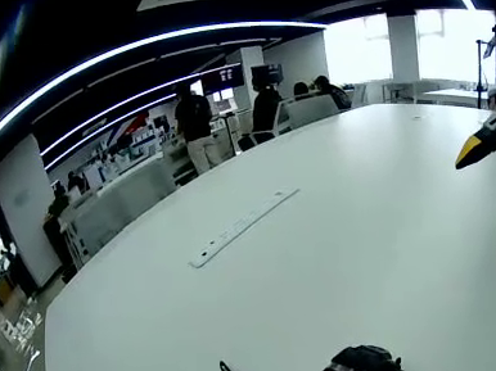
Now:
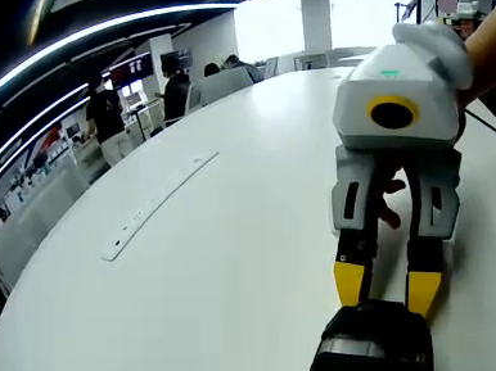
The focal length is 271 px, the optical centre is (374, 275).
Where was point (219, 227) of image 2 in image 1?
[292, 262]
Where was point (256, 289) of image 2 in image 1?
[311, 317]
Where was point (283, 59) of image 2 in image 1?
[371, 86]
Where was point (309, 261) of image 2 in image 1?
[353, 304]
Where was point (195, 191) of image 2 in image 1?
[277, 224]
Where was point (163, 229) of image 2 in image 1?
[247, 251]
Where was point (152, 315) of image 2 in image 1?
[229, 318]
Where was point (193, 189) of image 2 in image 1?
[275, 221]
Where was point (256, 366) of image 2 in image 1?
[298, 369]
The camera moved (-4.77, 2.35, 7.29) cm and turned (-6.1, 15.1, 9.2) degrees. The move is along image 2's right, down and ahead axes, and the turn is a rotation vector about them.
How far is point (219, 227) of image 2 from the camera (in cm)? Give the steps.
Match in image 1: (292, 262)
Lens distortion: too large to triangulate
Estimated depth ~ 26.5 cm
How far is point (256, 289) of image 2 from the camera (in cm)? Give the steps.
Match in image 1: (311, 317)
Lens distortion: too large to triangulate
Estimated depth ~ 20.8 cm
